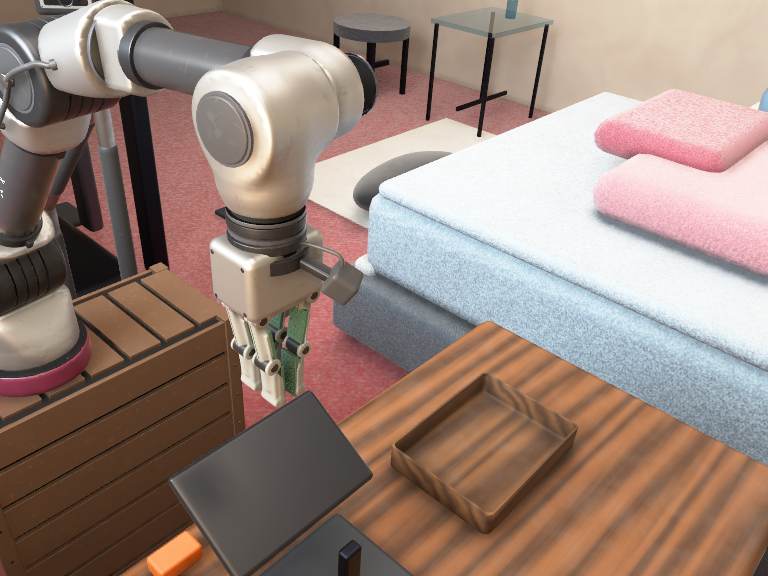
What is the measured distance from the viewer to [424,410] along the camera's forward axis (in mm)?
1124

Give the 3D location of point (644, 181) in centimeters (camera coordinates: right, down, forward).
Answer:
(78.4, -32.1, 206.0)

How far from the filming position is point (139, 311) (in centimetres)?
129.5

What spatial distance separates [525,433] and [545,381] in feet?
0.482

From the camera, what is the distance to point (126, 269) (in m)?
1.490

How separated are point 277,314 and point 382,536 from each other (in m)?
0.473

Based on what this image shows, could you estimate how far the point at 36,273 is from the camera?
1027 millimetres

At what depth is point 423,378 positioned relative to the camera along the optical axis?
119.1 cm

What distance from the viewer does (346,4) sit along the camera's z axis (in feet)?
19.847

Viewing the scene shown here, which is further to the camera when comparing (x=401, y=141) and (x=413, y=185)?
(x=401, y=141)

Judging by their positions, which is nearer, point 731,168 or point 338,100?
point 338,100

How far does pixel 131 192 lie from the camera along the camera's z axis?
3.599 meters

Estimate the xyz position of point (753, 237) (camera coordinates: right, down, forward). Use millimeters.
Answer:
(1006, -137, 1863)

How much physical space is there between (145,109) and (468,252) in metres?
1.108

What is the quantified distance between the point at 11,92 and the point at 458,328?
1691mm

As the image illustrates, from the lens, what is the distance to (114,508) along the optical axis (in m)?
1.273

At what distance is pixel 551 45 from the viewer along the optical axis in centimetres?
489.1

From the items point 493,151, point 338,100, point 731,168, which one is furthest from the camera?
point 493,151

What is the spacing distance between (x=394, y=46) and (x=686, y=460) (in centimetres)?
534.9

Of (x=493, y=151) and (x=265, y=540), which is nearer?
(x=265, y=540)

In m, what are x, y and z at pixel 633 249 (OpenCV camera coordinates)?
(0.737, -0.114, 2.022)

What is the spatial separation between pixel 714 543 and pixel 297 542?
1.865ft

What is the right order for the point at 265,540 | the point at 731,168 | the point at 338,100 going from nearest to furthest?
the point at 338,100 < the point at 265,540 < the point at 731,168
